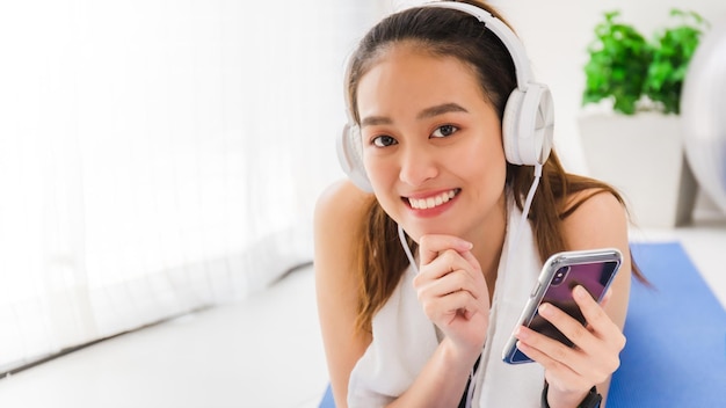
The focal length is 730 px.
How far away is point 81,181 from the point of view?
159cm

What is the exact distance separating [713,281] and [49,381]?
1.69 meters

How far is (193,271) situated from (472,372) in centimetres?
107

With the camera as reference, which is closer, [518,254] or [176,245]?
[518,254]

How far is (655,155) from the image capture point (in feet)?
8.89

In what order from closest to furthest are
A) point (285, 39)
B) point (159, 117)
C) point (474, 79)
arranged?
point (474, 79) → point (159, 117) → point (285, 39)

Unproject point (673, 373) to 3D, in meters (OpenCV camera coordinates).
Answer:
(0.59, 0.32, 1.38)

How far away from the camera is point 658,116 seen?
267 centimetres

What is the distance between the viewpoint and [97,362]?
163 centimetres

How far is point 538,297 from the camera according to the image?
753 millimetres

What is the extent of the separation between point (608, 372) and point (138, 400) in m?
0.98

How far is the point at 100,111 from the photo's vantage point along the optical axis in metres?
1.63

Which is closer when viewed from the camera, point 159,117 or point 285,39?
point 159,117

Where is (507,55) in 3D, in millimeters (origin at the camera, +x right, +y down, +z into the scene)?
(185, -191, 937)

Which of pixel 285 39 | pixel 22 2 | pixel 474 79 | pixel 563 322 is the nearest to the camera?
pixel 563 322

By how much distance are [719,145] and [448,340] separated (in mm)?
1614

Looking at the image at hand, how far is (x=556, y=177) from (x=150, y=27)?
3.51ft

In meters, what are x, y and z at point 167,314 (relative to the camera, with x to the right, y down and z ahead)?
(-0.51, 0.29, 1.92)

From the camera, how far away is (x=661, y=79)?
258 centimetres

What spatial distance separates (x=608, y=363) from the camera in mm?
774

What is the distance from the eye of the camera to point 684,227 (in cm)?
273

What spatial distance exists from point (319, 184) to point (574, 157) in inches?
54.6

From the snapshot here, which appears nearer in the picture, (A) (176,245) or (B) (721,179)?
(A) (176,245)
